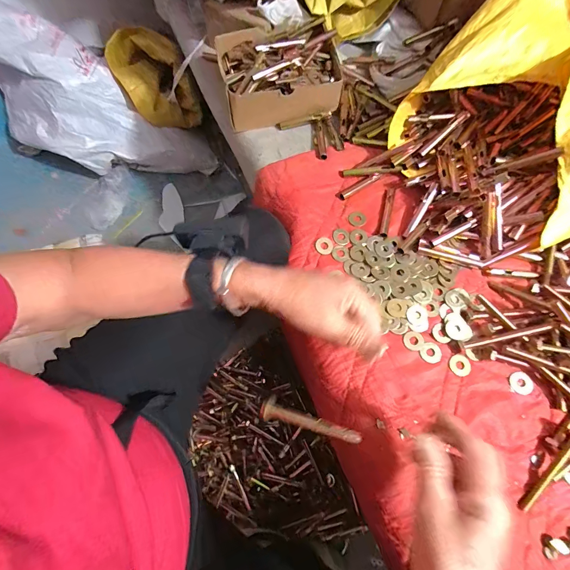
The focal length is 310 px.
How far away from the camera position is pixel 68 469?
0.230 m

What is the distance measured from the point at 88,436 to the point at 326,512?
61.0 cm

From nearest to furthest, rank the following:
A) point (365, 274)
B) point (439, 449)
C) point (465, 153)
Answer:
point (439, 449), point (365, 274), point (465, 153)

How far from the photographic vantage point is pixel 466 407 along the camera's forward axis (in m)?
0.362

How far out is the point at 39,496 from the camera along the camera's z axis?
208mm

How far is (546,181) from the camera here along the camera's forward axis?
39.7 cm

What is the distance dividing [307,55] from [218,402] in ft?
2.309

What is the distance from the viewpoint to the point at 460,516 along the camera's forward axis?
8.84 inches

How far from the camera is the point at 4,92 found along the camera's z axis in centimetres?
93.9

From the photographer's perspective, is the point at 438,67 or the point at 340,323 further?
the point at 438,67

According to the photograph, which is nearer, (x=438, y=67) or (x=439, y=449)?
(x=439, y=449)

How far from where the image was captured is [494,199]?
400 mm

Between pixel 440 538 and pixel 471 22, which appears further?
pixel 471 22

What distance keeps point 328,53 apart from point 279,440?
0.731 m

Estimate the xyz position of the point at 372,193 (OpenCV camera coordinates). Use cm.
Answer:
(13.1, -13.7, 47.3)

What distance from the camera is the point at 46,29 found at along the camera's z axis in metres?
0.779

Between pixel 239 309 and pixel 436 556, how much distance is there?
0.809 ft

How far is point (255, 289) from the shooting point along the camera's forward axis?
0.920 ft

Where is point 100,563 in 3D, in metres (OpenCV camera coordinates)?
(-0.129, 0.195, 0.220)

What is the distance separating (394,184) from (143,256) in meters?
0.369

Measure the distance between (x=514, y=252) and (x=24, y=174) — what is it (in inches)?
54.25

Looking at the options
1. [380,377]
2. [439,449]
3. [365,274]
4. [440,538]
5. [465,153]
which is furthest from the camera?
[465,153]

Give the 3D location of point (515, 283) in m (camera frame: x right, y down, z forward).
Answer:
(0.301, -0.002, 0.411)
